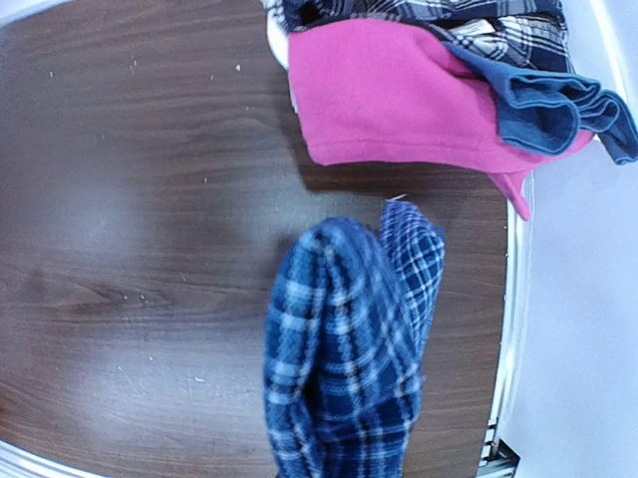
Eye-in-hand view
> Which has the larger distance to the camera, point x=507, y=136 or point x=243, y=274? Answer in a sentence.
Measured from the camera, the farther of point x=507, y=136 and point x=243, y=274 is point x=243, y=274.
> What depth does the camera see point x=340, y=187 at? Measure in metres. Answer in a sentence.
From where the picture was taken, point x=340, y=187 is about 0.355 metres away.
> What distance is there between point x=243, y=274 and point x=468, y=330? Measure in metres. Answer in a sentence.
From point x=243, y=274 to point x=468, y=330 it is 0.269 metres.
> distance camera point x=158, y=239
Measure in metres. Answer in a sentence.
The depth of point x=158, y=239 is 0.336 metres.
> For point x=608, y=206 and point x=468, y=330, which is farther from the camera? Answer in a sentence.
When point x=608, y=206 and point x=468, y=330 are compared by camera distance, the farther is point x=468, y=330.
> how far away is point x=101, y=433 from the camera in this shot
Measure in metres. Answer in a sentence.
In this image, the depth of point x=101, y=433 is roughly 0.328 metres.
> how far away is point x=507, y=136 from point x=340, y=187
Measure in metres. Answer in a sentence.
Going straight from point x=340, y=187 to point x=507, y=136 covers 0.206 metres.
